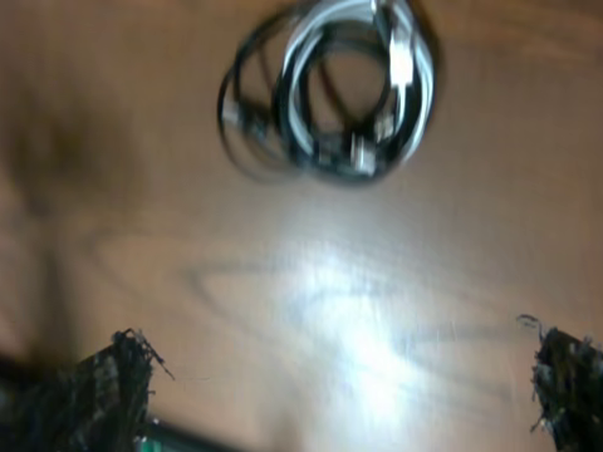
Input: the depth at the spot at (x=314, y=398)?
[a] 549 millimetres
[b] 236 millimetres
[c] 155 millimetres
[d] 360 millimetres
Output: [d] 360 millimetres
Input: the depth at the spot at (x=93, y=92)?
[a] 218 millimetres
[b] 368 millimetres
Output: [b] 368 millimetres
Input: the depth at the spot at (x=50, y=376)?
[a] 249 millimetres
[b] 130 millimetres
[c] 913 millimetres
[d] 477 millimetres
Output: [d] 477 millimetres
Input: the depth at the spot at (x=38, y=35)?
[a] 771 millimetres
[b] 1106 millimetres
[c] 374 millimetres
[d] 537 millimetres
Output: [c] 374 millimetres
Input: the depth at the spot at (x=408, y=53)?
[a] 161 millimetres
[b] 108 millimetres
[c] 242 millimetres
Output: [c] 242 millimetres
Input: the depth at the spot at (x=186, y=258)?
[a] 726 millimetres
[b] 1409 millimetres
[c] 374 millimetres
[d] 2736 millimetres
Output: [c] 374 millimetres
